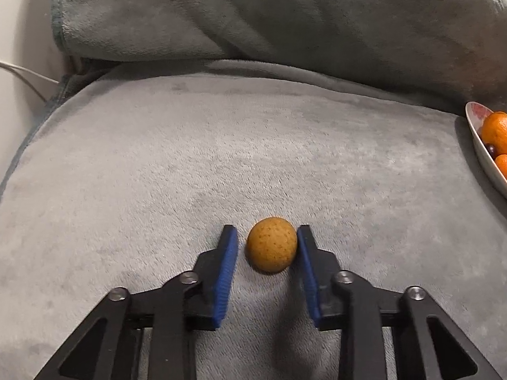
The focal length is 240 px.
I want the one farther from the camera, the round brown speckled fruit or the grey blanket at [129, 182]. The grey blanket.
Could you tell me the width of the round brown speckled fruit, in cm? ~2.4 cm.
